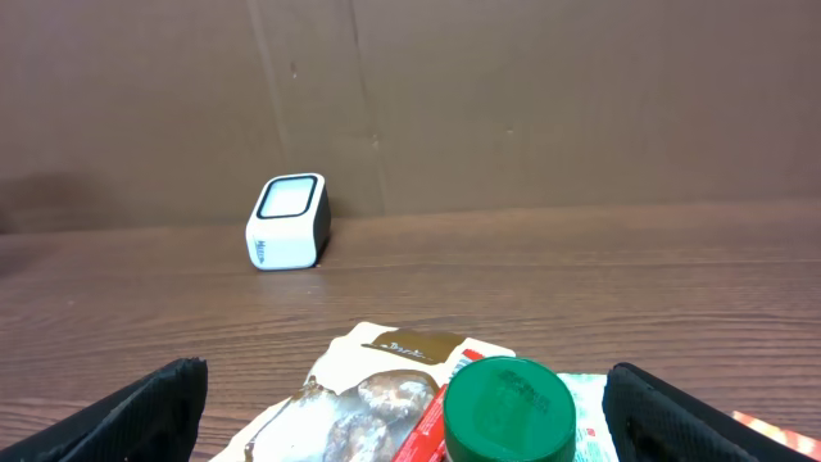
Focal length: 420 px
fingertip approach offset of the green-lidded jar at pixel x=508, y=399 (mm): 83
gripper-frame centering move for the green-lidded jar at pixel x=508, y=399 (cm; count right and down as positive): [+5.1, +9.4]
